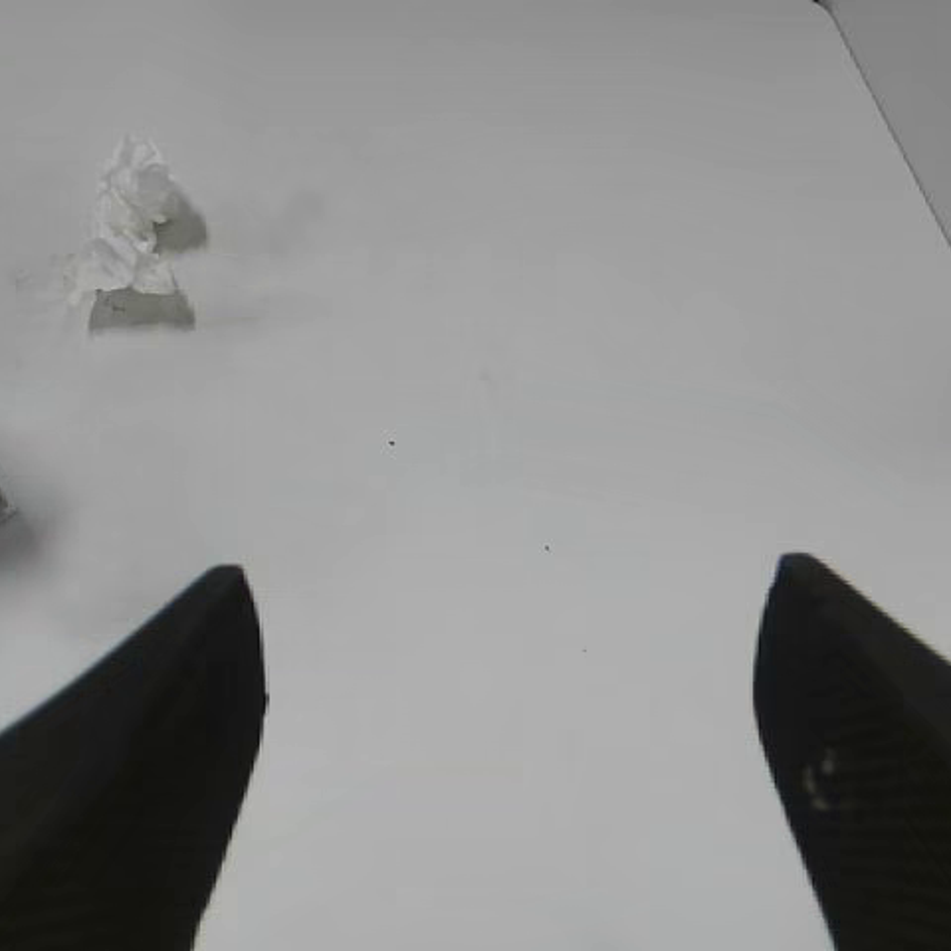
Which side would I find the carton at (129, 232) on relative to my fingers, left or right?
left

After going 0.2 meters forward, am I still short of the carton at (129, 232)? Write 1 for yes and 0 for no.
1

